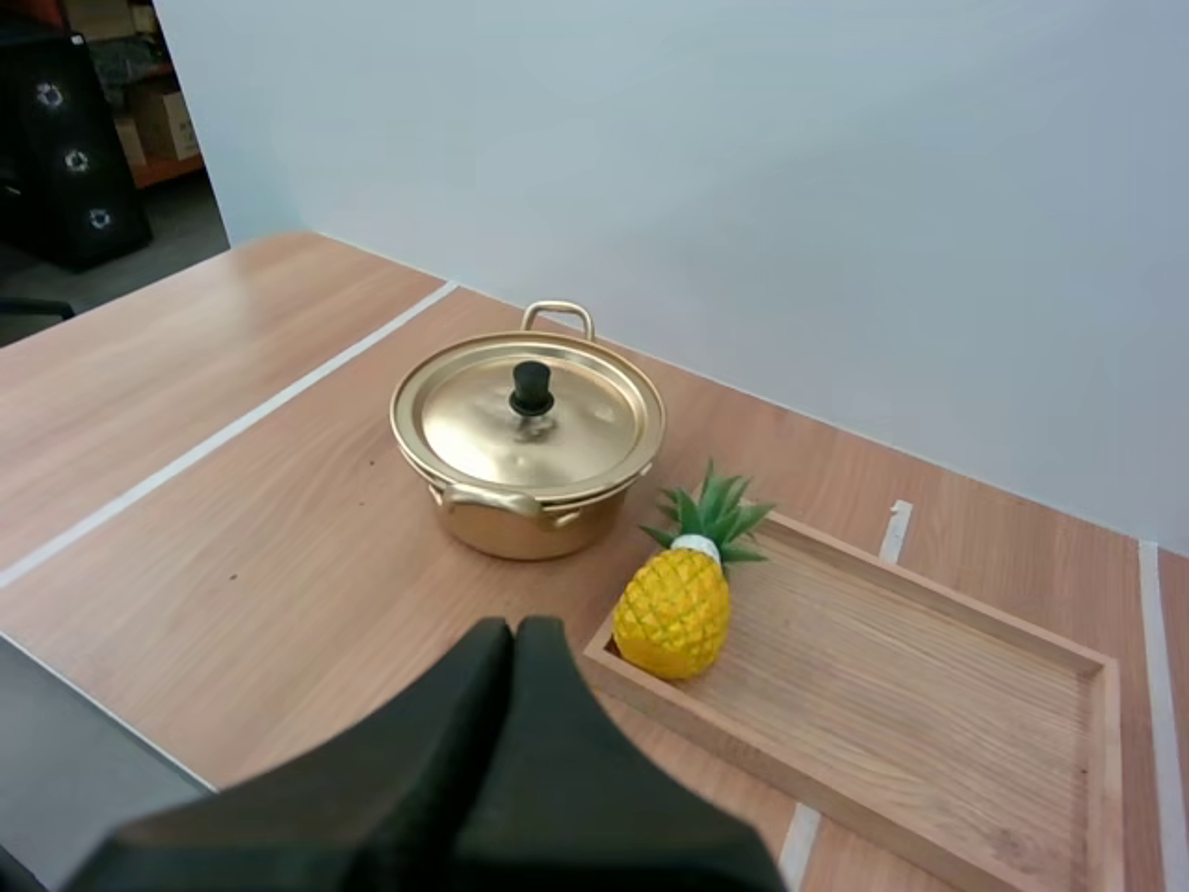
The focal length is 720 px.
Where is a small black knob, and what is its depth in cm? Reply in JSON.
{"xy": [534, 389], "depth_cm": 43.2}
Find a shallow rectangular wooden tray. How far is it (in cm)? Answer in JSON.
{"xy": [892, 697], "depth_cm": 39.1}
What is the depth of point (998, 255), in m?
0.46
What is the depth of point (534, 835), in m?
0.05
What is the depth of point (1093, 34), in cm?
37.6
